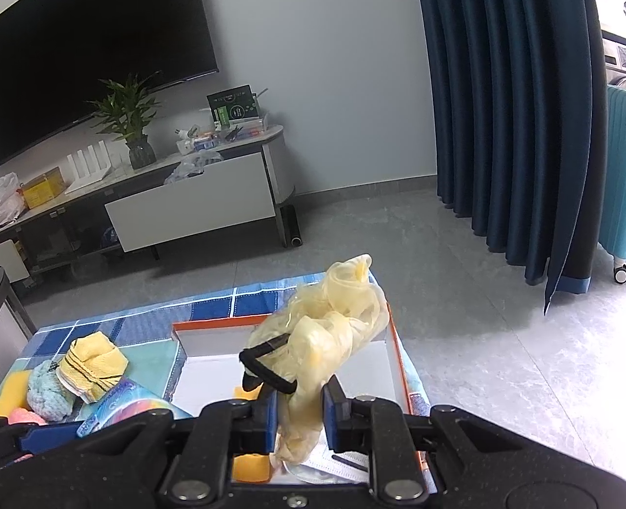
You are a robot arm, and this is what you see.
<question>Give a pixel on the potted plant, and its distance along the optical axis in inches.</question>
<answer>(126, 116), 45.8 in</answer>
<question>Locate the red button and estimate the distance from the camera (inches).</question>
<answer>No red button in view.</answer>
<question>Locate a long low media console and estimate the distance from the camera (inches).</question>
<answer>(178, 193), 44.0 in</answer>
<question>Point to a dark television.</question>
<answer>(84, 58)</answer>
